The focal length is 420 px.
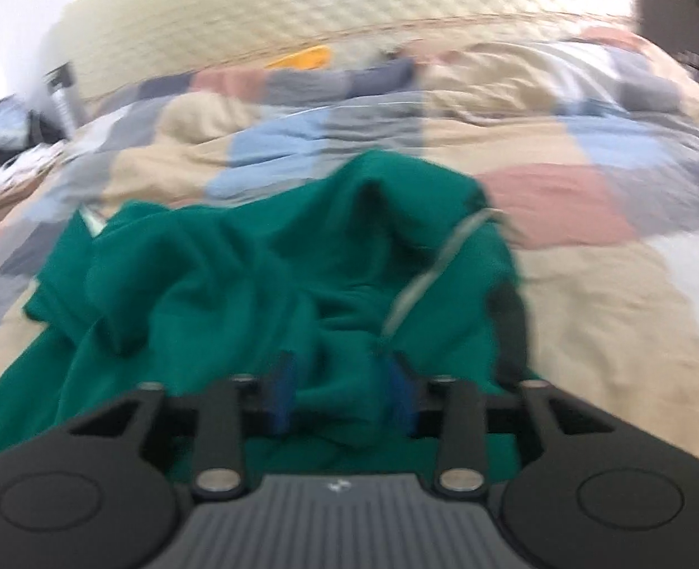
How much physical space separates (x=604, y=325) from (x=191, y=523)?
0.319 metres

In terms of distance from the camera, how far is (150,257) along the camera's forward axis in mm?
244

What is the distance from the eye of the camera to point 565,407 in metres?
0.079

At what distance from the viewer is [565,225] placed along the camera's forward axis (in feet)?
1.293

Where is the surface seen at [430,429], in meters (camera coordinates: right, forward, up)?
(0.020, 0.095, -0.035)

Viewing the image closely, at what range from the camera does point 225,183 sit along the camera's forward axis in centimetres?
59.8

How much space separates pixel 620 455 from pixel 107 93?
1.369 m

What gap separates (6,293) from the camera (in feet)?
1.570

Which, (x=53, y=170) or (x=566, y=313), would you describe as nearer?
(x=566, y=313)

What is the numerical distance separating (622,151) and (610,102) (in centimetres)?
15.8

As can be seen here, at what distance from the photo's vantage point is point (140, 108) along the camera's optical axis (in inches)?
31.06

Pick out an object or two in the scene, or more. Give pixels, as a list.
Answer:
- drawcord (438, 262)
- sweatshirt (279, 273)

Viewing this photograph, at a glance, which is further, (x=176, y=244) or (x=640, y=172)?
(x=640, y=172)

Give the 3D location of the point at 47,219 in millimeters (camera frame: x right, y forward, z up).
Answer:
(-601, 657, 120)

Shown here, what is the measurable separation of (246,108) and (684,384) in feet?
2.532

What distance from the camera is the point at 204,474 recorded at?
59mm

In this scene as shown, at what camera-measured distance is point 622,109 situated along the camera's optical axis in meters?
0.583
